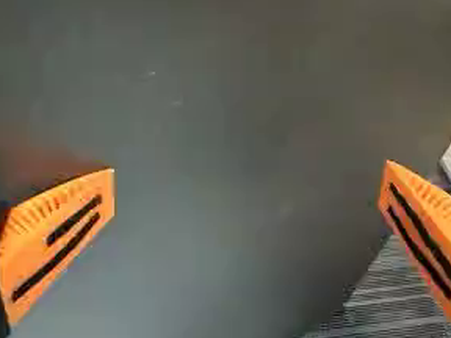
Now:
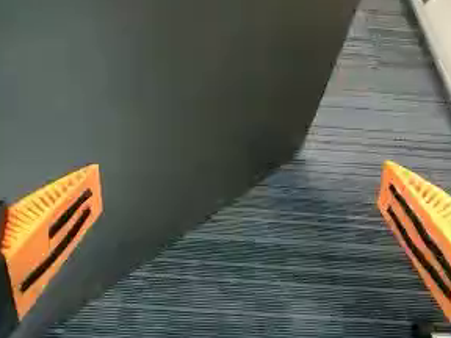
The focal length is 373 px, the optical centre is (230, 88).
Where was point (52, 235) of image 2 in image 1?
on the gripper
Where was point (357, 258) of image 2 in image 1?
out of view
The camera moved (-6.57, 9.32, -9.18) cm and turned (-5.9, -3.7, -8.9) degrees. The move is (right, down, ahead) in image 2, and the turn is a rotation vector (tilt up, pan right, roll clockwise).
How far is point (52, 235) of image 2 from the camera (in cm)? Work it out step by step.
Same point in image 1: it moves with the camera, so can't triangulate
Estimated depth ≈ 13.9 cm
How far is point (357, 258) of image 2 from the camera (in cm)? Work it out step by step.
Same point in image 1: out of view, so can't triangulate
Estimated depth ≈ 97.5 cm
